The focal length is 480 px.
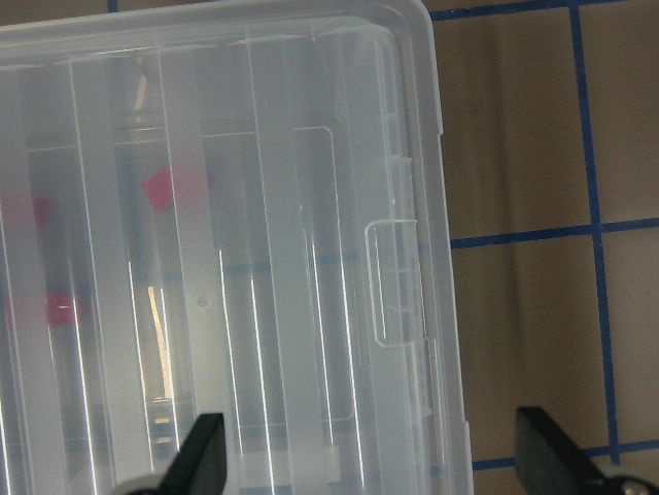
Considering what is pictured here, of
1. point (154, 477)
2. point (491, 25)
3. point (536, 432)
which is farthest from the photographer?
point (491, 25)

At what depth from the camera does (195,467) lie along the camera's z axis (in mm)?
115

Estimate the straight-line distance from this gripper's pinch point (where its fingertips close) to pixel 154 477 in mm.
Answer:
293

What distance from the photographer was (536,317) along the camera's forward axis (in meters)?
0.509

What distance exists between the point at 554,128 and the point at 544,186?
6.1cm

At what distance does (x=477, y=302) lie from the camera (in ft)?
1.669

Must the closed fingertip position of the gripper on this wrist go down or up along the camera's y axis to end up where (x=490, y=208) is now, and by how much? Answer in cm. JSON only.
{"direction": "up", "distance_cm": 9.8}

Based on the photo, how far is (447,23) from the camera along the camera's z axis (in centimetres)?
49.8

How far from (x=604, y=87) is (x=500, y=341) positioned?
0.950ft

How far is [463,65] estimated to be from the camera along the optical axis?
50.0cm

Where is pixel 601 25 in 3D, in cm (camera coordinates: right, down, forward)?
(28.4, -23.3, 50.0)

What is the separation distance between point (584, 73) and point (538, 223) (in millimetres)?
164

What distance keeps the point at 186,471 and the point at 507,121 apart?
483mm

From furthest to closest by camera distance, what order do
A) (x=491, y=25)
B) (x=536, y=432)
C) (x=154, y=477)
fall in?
(x=491, y=25), (x=154, y=477), (x=536, y=432)

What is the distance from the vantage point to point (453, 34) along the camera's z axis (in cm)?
49.8

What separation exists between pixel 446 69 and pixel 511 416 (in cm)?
37.3

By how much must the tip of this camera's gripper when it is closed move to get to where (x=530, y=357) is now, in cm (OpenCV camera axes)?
(20.1, 5.9, 35.1)

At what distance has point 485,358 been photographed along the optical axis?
20.11 inches

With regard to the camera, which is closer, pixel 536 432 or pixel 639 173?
pixel 536 432

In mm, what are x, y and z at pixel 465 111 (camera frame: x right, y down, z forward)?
(141, -142, 502)

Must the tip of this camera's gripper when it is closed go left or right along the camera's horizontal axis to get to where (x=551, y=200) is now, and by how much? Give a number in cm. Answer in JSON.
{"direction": "right", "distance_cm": 22.0}

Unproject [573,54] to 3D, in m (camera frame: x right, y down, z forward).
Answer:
(0.253, -0.203, 0.500)

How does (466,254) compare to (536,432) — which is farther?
(466,254)

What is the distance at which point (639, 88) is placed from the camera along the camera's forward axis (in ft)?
1.647

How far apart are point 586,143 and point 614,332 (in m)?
0.203

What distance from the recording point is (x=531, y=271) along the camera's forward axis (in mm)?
508

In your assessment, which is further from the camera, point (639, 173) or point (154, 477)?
point (639, 173)
